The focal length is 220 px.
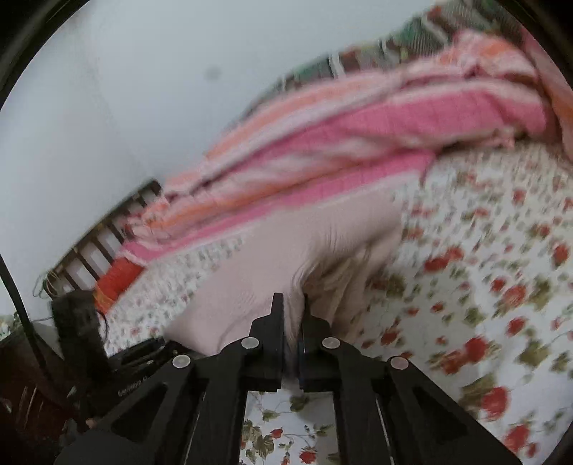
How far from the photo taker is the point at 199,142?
2.854ft

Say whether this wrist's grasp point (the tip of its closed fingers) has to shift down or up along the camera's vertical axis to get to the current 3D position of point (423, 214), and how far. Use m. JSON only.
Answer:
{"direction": "up", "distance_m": 0.071}

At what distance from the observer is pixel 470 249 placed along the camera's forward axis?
0.149 metres

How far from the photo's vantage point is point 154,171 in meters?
1.126

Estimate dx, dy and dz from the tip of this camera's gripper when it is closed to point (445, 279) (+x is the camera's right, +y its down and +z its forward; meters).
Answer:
(0.123, -0.008, 0.014)

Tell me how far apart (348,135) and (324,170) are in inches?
3.56

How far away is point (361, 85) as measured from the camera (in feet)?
1.071

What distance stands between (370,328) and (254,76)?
0.762 m

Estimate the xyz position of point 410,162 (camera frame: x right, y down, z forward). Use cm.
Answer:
(20.3, -13.8, 31.9)

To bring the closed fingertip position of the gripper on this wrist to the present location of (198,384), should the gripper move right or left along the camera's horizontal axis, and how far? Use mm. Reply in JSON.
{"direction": "left", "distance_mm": 34}

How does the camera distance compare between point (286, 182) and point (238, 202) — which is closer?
point (286, 182)

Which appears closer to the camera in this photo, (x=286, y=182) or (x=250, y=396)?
(x=250, y=396)

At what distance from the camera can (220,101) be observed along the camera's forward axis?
0.685 meters

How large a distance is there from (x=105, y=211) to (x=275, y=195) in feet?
3.614

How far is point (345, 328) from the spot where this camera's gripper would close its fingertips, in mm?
61

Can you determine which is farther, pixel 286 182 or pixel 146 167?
pixel 146 167

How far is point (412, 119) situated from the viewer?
10.76 inches

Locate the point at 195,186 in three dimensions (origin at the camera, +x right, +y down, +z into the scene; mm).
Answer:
(-275, -163, 580)

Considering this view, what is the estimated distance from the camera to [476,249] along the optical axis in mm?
144

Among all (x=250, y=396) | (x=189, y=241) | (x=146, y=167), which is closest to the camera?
(x=250, y=396)

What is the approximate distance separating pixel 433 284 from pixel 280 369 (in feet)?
0.462

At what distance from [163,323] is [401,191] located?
0.455 meters

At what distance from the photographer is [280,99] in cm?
44.8

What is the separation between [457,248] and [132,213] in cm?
143.3

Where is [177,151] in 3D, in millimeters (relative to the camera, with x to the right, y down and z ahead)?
(-581, -475, 955)

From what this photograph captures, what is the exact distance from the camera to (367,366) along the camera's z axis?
0.219 feet

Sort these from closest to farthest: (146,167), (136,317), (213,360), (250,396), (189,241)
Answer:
(213,360), (250,396), (136,317), (189,241), (146,167)
